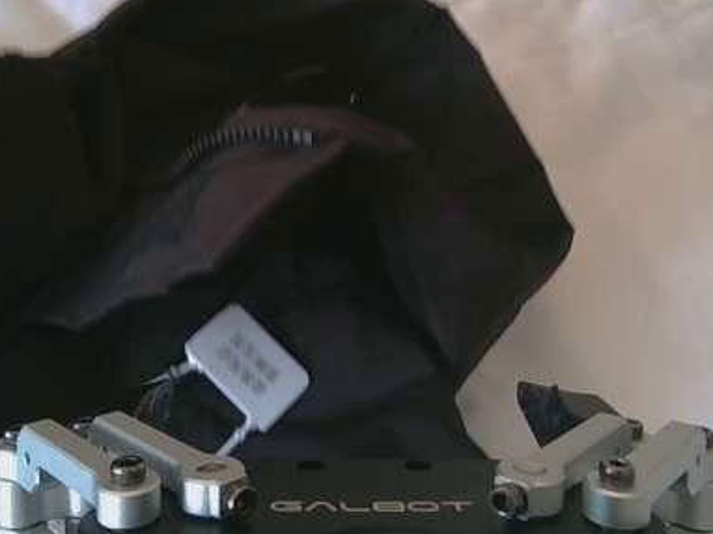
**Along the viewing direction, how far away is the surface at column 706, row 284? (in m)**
0.424 m

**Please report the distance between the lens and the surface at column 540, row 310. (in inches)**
15.6 in

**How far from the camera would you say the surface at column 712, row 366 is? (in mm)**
373 mm

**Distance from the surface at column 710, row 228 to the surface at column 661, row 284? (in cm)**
7.7 cm

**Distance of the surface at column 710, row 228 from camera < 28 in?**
yes

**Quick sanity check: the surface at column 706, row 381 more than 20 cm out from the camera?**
yes

